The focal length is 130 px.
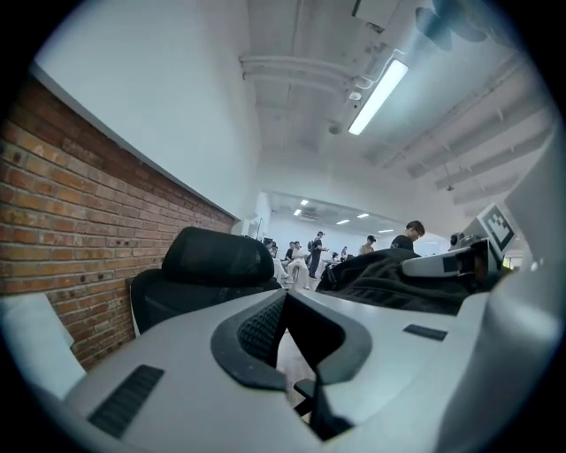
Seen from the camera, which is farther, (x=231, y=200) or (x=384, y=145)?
(x=384, y=145)

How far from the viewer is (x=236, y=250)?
43.3cm

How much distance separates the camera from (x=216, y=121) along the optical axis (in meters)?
0.88

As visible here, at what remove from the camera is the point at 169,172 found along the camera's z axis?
2.002ft

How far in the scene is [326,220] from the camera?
5.13 meters

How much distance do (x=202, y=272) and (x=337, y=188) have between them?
276.0cm

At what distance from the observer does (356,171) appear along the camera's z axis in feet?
8.74

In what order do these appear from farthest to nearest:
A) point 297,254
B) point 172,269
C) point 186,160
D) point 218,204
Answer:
point 297,254, point 218,204, point 186,160, point 172,269

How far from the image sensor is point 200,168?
2.935ft

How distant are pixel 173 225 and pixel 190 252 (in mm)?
820

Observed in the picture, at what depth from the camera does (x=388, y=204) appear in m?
2.65

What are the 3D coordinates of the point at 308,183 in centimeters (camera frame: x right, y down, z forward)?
(49.5, -83.0, 254.7)

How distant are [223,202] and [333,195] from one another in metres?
2.06

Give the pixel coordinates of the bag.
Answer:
(389, 278)

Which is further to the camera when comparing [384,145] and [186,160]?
[384,145]

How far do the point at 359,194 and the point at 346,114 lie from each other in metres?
1.62

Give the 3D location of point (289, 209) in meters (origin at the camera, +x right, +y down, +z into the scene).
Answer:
(0.246, -0.617, 5.014)

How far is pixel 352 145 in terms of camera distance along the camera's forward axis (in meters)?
2.35
